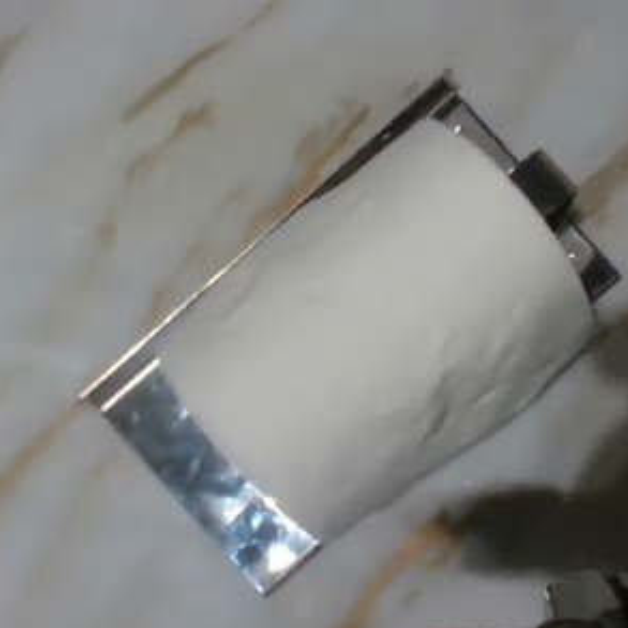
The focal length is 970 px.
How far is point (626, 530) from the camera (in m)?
0.374
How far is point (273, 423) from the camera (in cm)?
26.1
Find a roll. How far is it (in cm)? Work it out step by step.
Pixel: (395, 322)
Edge pixels: (223, 456), (536, 213)
Span in pixels = sqrt((536 - 223)^2 + (456 - 213)^2) = 396 px
Physical span: about 10.8 cm
Depth = focal length * physical span / span in pixels = 970 * 10.8 / 396 = 26.5 cm
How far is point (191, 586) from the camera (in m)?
0.371
